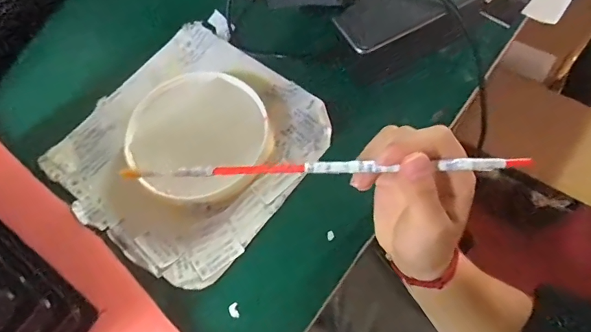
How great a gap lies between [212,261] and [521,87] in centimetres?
82.3

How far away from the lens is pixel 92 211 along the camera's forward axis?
343mm

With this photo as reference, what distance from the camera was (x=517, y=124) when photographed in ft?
3.086

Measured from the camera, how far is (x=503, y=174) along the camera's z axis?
0.815m

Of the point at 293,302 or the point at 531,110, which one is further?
the point at 531,110

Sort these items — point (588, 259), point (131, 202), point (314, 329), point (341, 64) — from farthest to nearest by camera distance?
1. point (588, 259)
2. point (314, 329)
3. point (341, 64)
4. point (131, 202)

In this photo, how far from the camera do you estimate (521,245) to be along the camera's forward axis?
0.835 metres

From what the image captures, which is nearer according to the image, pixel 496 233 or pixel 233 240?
pixel 233 240

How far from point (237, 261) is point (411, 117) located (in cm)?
21.5

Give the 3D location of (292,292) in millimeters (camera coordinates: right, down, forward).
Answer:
(-2, 96, 317)

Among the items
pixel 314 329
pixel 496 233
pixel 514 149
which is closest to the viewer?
pixel 314 329

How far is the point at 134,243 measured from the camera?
1.081 feet

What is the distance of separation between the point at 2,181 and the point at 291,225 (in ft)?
0.824

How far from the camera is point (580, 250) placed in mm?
772

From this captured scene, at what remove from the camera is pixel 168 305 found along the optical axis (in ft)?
1.008

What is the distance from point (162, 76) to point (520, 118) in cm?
82.4

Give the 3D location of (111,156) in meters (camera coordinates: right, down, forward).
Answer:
(-0.162, -0.008, 0.367)

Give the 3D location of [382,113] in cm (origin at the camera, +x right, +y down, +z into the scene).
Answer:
(8.6, -5.2, 41.3)

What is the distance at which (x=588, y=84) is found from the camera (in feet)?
2.896

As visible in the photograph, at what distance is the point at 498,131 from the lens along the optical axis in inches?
38.60

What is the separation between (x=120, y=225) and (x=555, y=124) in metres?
0.897

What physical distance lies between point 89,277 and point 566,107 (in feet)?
2.988

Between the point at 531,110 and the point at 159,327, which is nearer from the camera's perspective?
the point at 159,327
